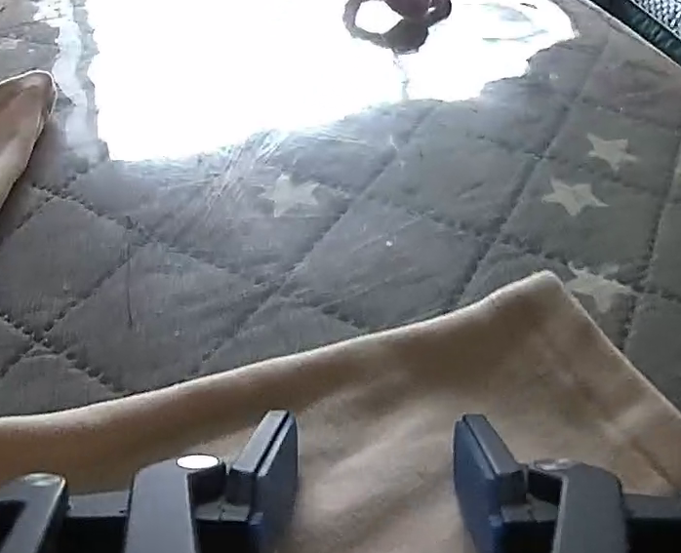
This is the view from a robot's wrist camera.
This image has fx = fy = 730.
How far does the surface at <184, 524> sit from the surface at <98, 415>?
(A) 2.5 cm (B) 8.6 cm (C) 16.0 cm (D) 4.6 cm
-> (B) 8.6 cm
What is the depth value of the surface at <424, 346>?
(A) 25.3 cm (B) 17.3 cm
-> (B) 17.3 cm
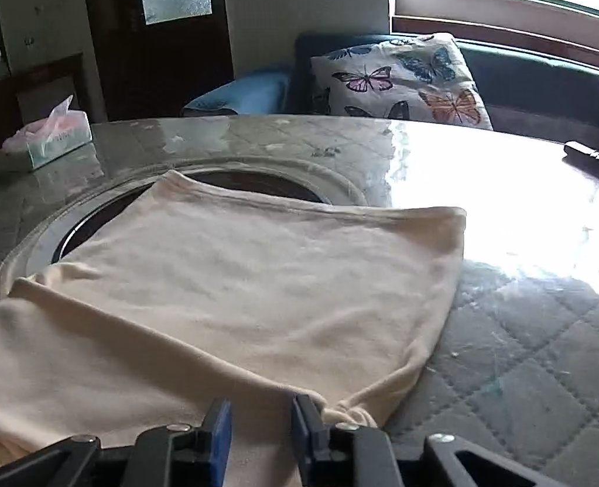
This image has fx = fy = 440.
How far does the surface at <535, 407> sit from the surface at <92, 26>?
(A) 272.6 cm (B) 138.5 cm
-> (A) 272.6 cm
What is the depth value of the surface at <566, 439>?
(A) 53.4 cm (B) 29.6 cm (C) 9.1 cm (D) 16.4 cm
-> (D) 16.4 cm
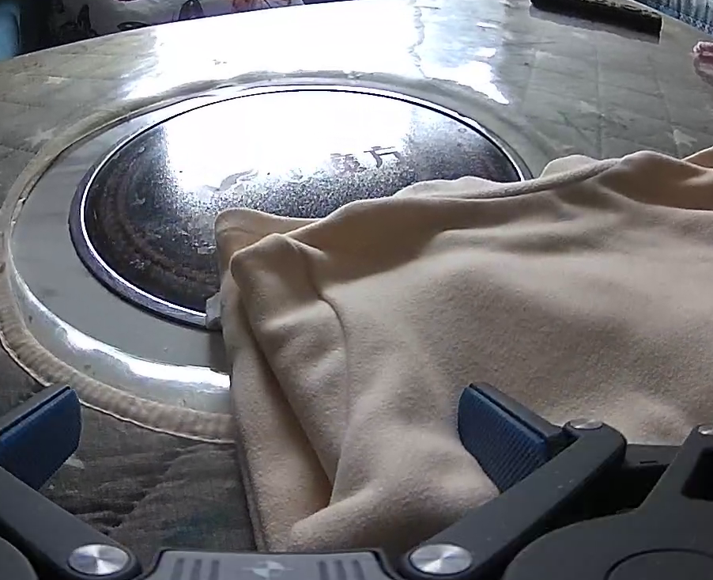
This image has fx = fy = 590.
How far does the surface at <344, 149> sit from the surface at <543, 236>?
(A) 13.8 cm (B) 4.2 cm (C) 9.3 cm (D) 6.3 cm
-> (A) 13.8 cm
What is the depth value of the surface at <543, 236>?
(A) 22.3 cm (B) 48.4 cm
-> (A) 22.3 cm
